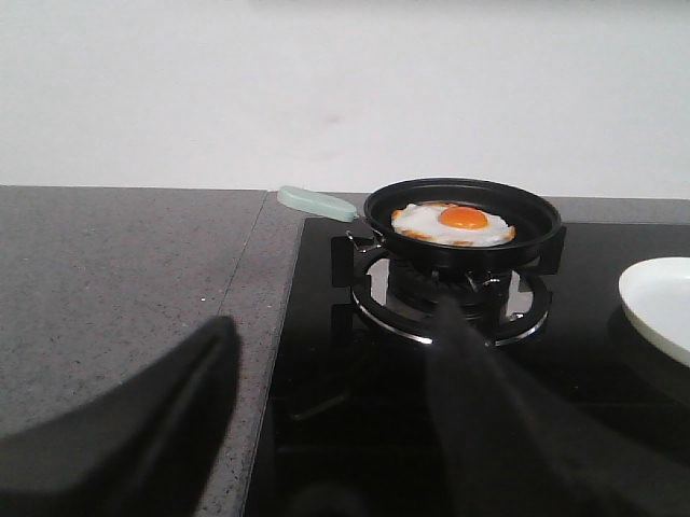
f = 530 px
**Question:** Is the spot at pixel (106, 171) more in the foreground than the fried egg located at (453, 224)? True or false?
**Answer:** False

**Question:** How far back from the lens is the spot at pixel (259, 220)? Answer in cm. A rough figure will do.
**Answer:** 65 cm

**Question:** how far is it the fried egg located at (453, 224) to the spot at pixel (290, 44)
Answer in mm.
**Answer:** 338 mm

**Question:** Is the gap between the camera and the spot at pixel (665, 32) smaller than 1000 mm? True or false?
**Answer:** True

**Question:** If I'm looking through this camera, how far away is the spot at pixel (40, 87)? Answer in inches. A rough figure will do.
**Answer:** 27 in

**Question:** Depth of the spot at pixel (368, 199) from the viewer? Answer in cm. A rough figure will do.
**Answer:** 48 cm

